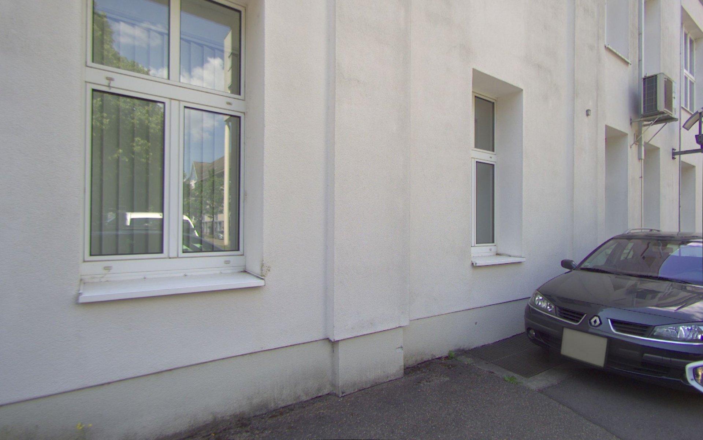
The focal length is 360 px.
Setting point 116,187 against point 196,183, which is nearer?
point 116,187

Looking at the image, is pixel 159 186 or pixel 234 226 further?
pixel 234 226

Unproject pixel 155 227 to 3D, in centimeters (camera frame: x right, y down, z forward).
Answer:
(-151, 4, 273)

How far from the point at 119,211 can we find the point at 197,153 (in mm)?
822

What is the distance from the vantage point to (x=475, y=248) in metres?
5.09

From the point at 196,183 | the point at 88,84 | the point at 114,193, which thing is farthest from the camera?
the point at 196,183

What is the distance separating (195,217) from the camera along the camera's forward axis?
333 cm

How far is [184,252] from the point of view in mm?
2825

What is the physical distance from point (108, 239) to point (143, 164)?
670 millimetres

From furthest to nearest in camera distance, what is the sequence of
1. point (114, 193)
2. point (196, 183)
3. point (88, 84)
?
1. point (196, 183)
2. point (114, 193)
3. point (88, 84)

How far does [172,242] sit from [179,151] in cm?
93

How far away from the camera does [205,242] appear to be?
3459 millimetres

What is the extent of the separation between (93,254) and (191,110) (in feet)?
4.43

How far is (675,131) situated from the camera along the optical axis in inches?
395

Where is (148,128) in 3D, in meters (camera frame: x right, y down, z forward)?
(-1.78, -0.78, 3.12)

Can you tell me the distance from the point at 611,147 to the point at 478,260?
16.2 feet

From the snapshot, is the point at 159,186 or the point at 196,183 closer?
the point at 159,186

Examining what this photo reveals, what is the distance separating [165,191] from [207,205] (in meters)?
0.71

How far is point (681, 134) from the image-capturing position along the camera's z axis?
1037cm

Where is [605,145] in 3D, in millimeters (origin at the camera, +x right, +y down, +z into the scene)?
(5293, -1561, 7589)

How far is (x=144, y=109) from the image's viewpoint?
3.16 metres

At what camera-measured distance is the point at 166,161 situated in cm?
277

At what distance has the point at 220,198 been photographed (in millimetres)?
3510
